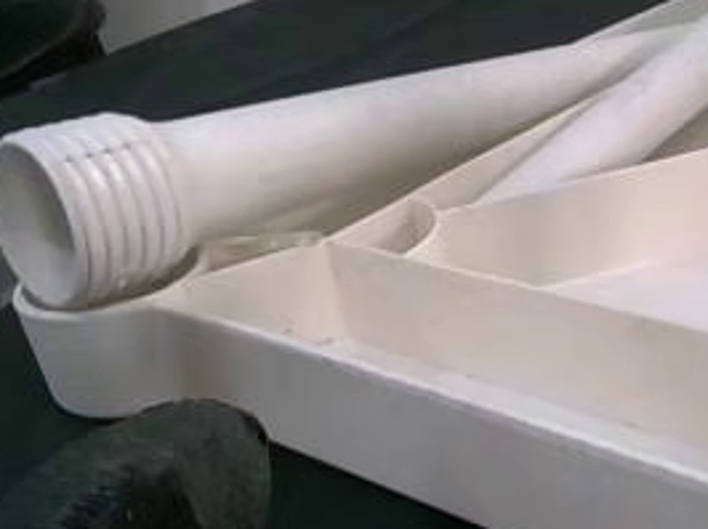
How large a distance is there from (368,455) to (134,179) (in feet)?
0.30

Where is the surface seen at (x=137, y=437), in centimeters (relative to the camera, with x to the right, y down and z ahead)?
(-1.7, 1.4, 8.8)

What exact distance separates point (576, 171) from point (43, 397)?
0.564ft

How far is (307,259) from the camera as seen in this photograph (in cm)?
29.6

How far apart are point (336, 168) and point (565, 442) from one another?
0.452 feet

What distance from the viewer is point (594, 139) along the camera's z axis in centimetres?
33.4

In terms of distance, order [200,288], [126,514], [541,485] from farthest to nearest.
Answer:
[200,288] > [541,485] > [126,514]

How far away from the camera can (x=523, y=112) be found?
0.37 meters

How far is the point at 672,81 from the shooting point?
13.92 inches

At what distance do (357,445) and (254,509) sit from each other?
149 millimetres

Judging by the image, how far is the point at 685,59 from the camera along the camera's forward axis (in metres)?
0.36

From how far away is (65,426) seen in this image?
12.27 inches

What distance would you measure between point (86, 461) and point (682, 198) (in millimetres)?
272

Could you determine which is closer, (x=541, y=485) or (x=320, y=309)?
(x=541, y=485)

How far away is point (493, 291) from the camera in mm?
251

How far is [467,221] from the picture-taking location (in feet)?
0.99

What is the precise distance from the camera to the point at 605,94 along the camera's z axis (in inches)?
13.91

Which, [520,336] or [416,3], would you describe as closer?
[520,336]

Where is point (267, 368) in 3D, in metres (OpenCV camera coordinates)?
(-0.020, 0.025, 0.260)

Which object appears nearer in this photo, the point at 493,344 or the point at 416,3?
the point at 493,344

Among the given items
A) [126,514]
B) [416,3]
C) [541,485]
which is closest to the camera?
[126,514]

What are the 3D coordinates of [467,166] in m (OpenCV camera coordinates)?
(0.035, -0.030, 0.332)
